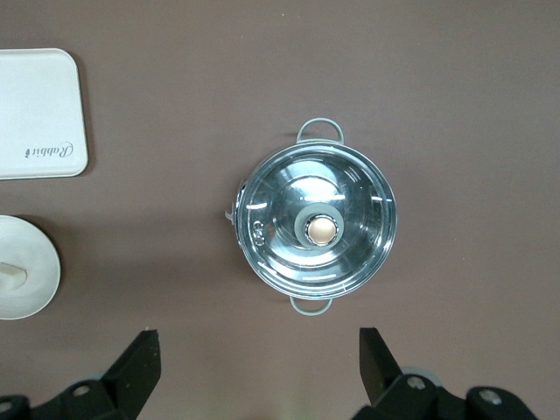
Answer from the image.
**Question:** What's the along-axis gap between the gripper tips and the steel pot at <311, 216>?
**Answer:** Something like 31.2 centimetres.

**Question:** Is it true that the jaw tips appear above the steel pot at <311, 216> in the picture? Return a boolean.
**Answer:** False.

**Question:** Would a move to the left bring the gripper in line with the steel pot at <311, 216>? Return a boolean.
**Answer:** False

